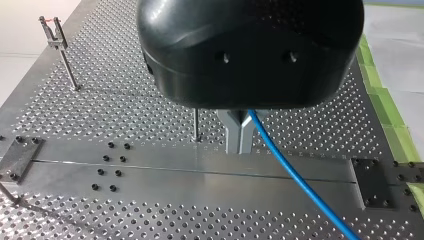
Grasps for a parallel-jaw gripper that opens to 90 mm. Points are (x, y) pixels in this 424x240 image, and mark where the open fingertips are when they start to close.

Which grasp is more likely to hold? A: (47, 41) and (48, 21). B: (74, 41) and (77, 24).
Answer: A

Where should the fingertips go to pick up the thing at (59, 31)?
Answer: [[41, 40], [62, 25]]

